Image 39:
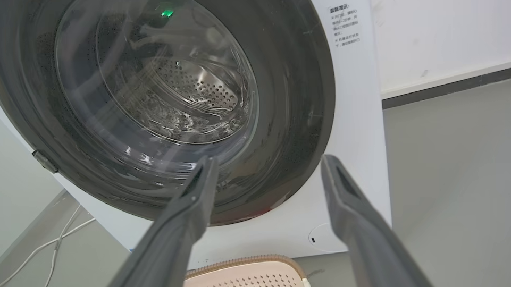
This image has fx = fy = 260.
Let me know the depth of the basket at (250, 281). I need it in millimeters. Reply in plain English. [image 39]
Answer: The camera is separated from the basket at (250, 281) by 537 mm.
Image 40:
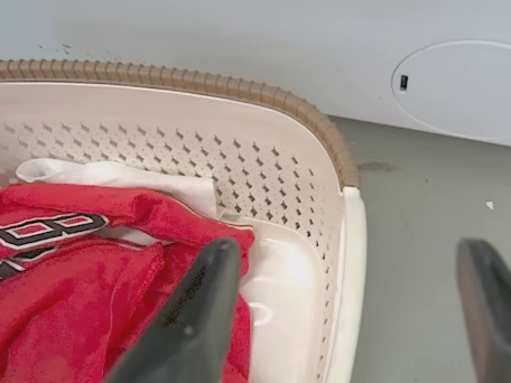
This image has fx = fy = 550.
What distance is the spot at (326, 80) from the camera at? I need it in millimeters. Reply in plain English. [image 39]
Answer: The distance between the lens and the spot at (326, 80) is 302 mm.
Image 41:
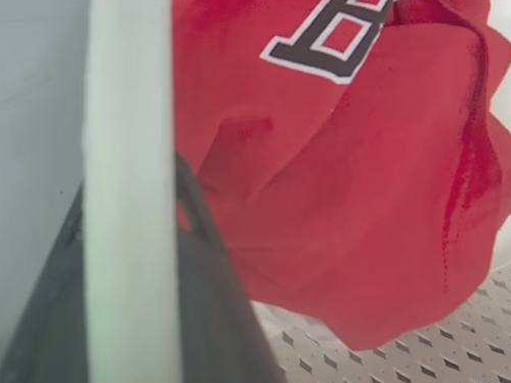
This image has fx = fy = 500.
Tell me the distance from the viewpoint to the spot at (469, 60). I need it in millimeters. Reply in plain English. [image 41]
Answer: From where the picture was taken, the spot at (469, 60) is about 208 mm away.
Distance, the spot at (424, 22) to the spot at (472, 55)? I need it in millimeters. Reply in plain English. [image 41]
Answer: The distance separating the spot at (424, 22) and the spot at (472, 55) is roughly 22 mm.
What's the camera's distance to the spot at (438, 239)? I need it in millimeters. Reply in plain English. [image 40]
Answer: The range from the camera to the spot at (438, 239) is 419 mm.
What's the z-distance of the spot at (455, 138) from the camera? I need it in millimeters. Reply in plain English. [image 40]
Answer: The image puts the spot at (455, 138) at a depth of 450 mm.
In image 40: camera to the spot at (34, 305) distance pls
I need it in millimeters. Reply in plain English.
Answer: From where the picture was taken, the spot at (34, 305) is about 364 mm away.
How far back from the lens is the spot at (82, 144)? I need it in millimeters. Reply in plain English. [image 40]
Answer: Relative to the camera, the spot at (82, 144) sits at a depth of 412 mm.
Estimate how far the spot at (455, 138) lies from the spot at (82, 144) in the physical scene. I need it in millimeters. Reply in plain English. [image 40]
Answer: The distance of the spot at (82, 144) from the spot at (455, 138) is about 289 mm.
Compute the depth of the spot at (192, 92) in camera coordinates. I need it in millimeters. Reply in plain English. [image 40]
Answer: In camera coordinates, the spot at (192, 92) has a depth of 340 mm.
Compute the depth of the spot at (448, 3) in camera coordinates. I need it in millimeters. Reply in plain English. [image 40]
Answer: The spot at (448, 3) appears at a camera distance of 302 mm.
